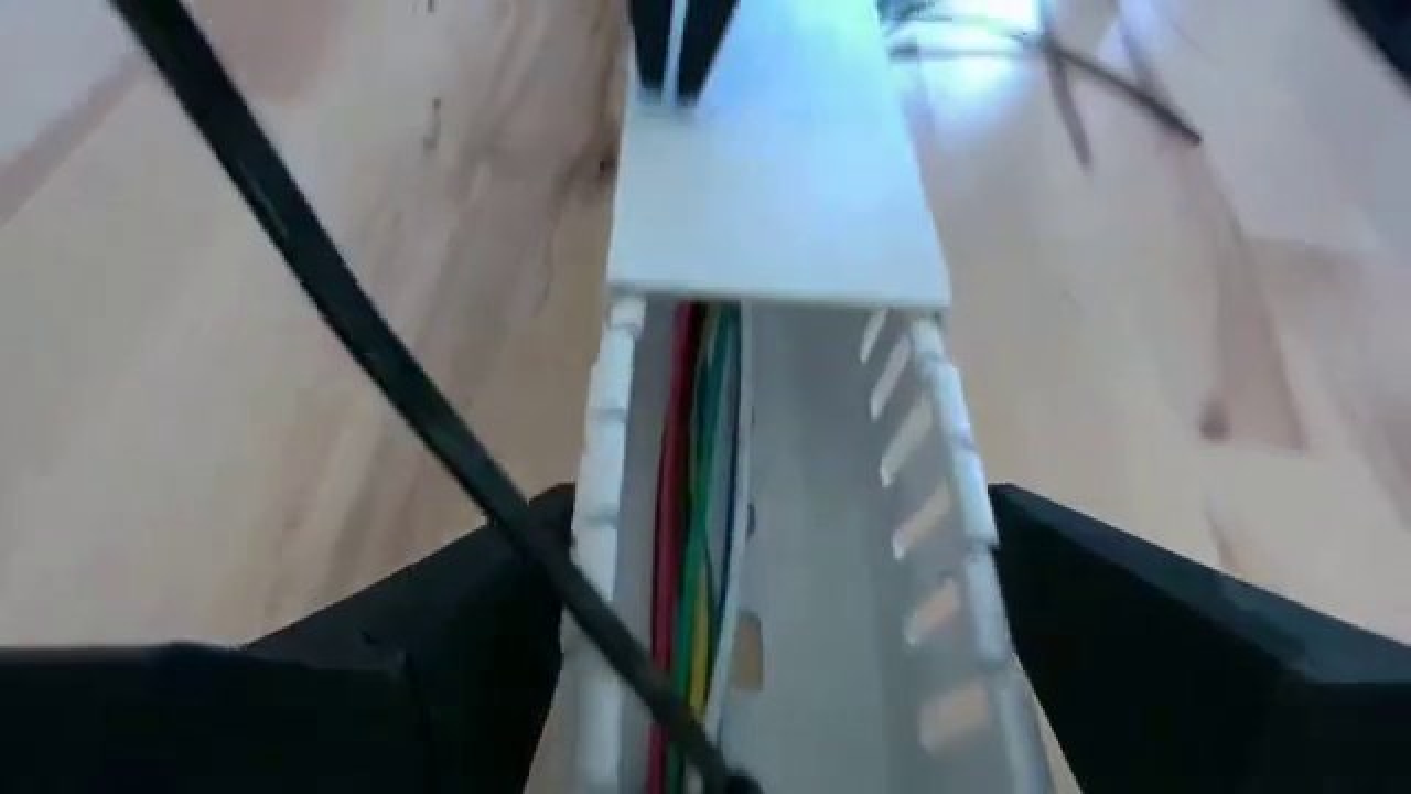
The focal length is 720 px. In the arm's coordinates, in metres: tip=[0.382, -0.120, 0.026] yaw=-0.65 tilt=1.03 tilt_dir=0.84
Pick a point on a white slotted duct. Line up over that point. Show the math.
White slotted duct: pixel (838, 550)
Going straight down, the gripper lands at: (755, 585)
Offset right in the picture: about 0.016 m
Offset up in the picture: about 0.007 m
Picture right, in the arm's axes = (cos(yaw), sin(yaw)) = (cos(-0.65), sin(-0.65)) = (0.796, -0.605)
Picture up, in the arm's axes = (-sin(yaw), cos(yaw)) = (0.605, 0.796)
Move = offset right * picture right + offset up * picture up = 0.016 * (0.796, -0.605) + 0.007 * (0.605, 0.796) = (0.017, -0.004) m
New position = tip + move = (0.382, -0.120) + (0.017, -0.004) = (0.399, -0.124) m
Length of the move = sqrt(0.017^2 + (-0.004)^2) = 0.017 m
Lined up to begin with (within 0.02 m)? 0.017 < 0.02, so yes
